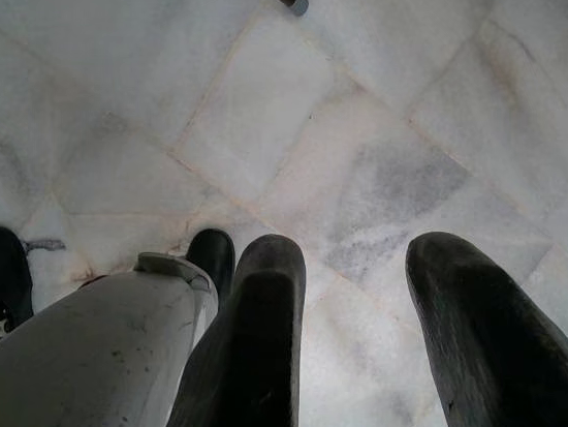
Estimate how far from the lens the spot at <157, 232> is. The camera is separated from the spot at <157, 232> by 622 millimetres.
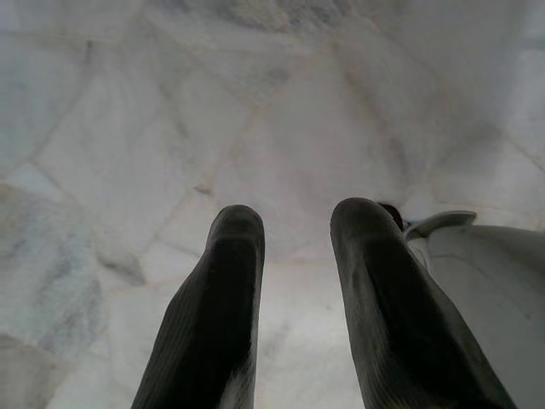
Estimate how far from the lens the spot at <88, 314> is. The camera is separated from the spot at <88, 314> by 737 millimetres.
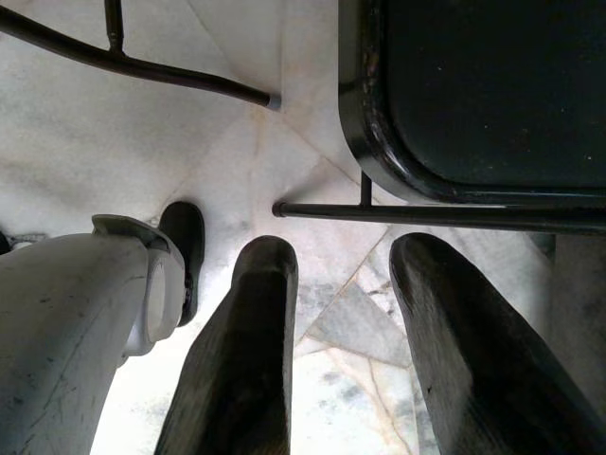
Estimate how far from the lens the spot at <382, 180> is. The camera is separated from the spot at <382, 180> by 256 millimetres.
